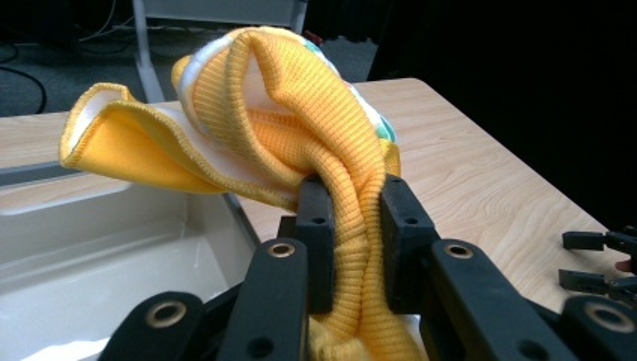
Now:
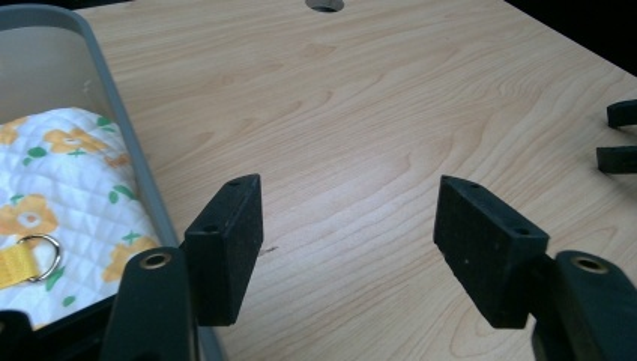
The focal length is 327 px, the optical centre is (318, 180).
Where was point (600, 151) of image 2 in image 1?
[561, 272]
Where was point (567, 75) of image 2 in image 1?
[531, 200]
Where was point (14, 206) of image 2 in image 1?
hidden
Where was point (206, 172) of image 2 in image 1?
hidden
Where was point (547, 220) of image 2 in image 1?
hidden
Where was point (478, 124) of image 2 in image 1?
[473, 239]
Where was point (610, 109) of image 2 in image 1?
[565, 236]
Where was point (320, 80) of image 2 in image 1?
hidden
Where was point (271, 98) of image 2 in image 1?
hidden
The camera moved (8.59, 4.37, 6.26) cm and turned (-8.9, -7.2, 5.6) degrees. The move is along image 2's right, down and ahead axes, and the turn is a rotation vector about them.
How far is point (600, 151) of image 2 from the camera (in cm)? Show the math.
Match in image 1: (561, 272)
Lens distortion: small
Corrected for the turn = (561, 272) rotated by (8.9, 7.2, -5.6) degrees = (630, 198)
Disparity in y = 198 − 151 = 47 px
Pixels from centre = 198 − 180 = 18 px
Depth = (focal length × move down − pixels from centre × move ahead) / disparity = (327 × 4.37 − 18 × 6.26) / 47 = (1428.99 − 112.68) / 47 = 1316.31 / 47 = 28.0 cm
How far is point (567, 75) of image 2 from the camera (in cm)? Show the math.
Match in image 1: (531, 200)
Lens distortion: small
Corrected for the turn = (531, 200) rotated by (8.9, 7.2, -5.6) degrees = (596, 123)
Disparity in y = 123 − 75 = 48 px
Pixels from centre = 123 − 180 = -57 px
Depth = (focal length × move down − pixels from centre × move ahead) / disparity = (327 × 4.37 − (-57) × 6.26) / 48 = (1428.99 − (-356.82)) / 48 = 1785.81 / 48 = 37.2 cm
